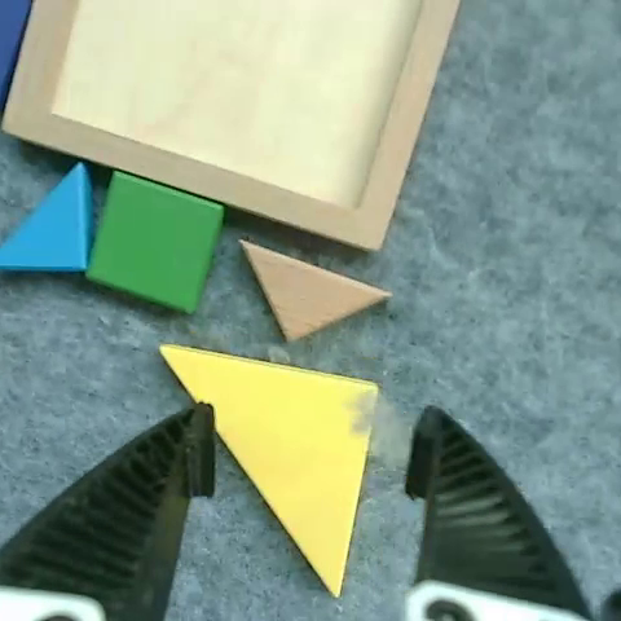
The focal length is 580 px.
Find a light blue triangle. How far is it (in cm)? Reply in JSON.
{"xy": [52, 239], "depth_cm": 18.0}
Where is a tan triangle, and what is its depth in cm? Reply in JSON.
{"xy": [308, 296], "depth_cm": 17.5}
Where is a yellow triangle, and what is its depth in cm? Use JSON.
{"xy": [285, 419], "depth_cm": 18.0}
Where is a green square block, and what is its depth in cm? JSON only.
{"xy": [155, 238], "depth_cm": 17.6}
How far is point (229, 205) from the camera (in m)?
0.177
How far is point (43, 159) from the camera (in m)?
0.188
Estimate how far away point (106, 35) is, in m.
0.179
